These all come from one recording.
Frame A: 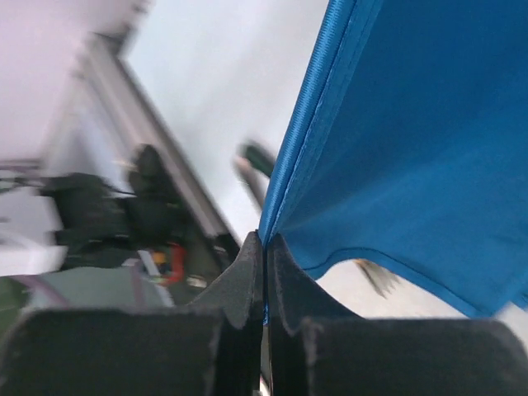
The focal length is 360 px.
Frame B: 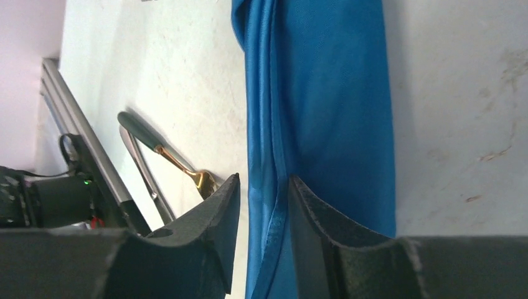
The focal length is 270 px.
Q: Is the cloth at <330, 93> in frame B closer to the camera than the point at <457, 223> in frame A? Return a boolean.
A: True
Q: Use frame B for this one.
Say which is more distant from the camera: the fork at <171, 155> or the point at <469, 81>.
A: The fork at <171, 155>.
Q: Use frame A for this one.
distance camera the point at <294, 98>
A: 33 centimetres.
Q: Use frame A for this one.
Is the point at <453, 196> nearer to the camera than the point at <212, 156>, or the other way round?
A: The point at <453, 196>.
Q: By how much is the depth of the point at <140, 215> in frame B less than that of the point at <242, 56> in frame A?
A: 6 centimetres.
